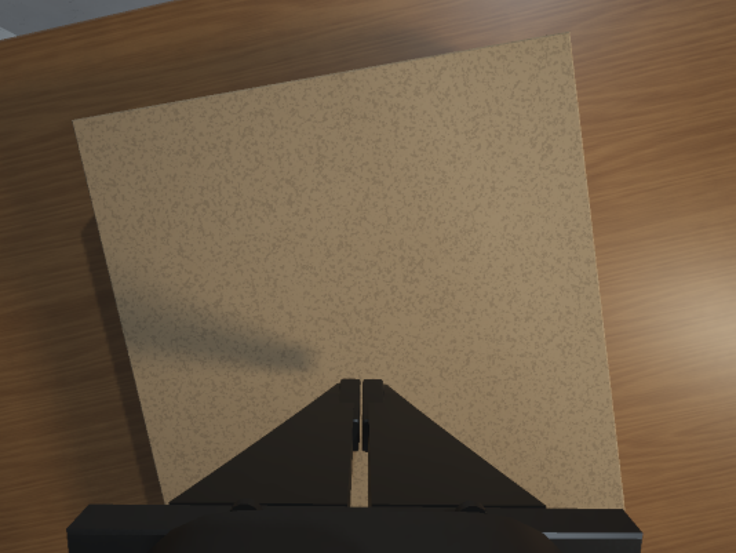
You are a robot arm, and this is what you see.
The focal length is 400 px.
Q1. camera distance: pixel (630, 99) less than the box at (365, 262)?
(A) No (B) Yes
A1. A

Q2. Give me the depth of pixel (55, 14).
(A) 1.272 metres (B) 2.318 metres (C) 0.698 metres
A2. C

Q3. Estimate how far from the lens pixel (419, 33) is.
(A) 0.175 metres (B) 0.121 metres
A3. A

